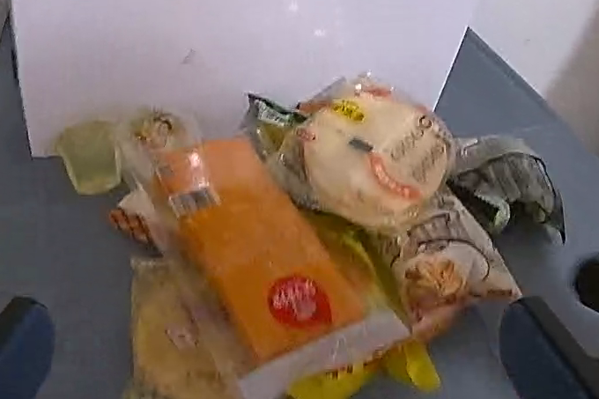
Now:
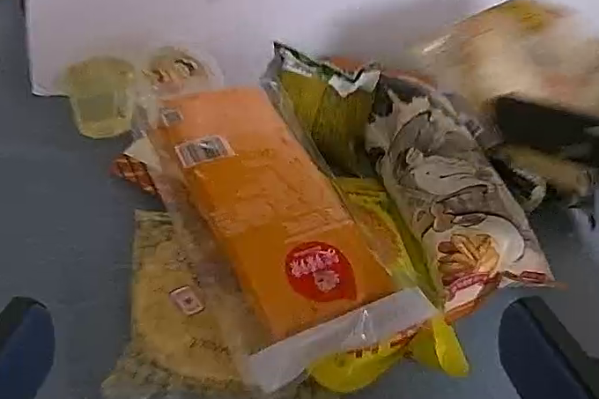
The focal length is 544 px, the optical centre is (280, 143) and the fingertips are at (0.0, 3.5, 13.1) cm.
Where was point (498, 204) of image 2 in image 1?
[460, 231]
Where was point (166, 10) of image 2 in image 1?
[145, 75]
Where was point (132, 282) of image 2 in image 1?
[132, 322]
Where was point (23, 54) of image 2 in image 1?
[19, 120]
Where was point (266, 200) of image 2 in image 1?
[249, 241]
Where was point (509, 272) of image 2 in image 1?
[474, 292]
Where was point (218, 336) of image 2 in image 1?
[210, 365]
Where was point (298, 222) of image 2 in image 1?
[278, 259]
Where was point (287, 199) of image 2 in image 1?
[268, 239]
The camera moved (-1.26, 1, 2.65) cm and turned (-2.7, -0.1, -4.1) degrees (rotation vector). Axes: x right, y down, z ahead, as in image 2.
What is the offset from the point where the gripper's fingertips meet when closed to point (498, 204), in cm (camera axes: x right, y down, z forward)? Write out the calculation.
Match in image 1: (460, 231)
Lens distortion: too large to triangulate
Estimated depth ≈ 23.6 cm
Right of the camera ≈ 10.1 cm
Down from the camera ≈ 2.8 cm
Offset = (right, down, depth) − fingertips = (10.1, 2.8, 23.6) − (0.0, 3.5, 13.1) = (10.1, -0.7, 10.5) cm
Would the fingertips close on that exact spot? no
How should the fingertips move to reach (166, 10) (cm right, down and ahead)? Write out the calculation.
Match in image 1: (145, 75)
Lens distortion: too large to triangulate
Estimated depth ≈ 26.9 cm
Right of the camera ≈ -5.9 cm
Down from the camera ≈ -6.9 cm
Offset = (right, down, depth) − fingertips = (-5.9, -6.9, 26.9) − (0.0, 3.5, 13.1) = (-5.9, -10.4, 13.8) cm
Would the fingertips close on that exact spot? no
